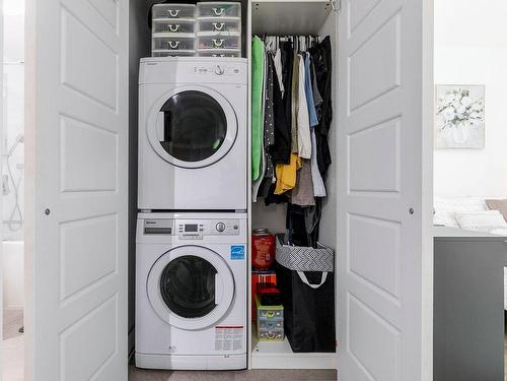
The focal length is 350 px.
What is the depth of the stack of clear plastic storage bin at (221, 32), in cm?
203.9
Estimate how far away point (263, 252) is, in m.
2.359
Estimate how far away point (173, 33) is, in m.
2.041
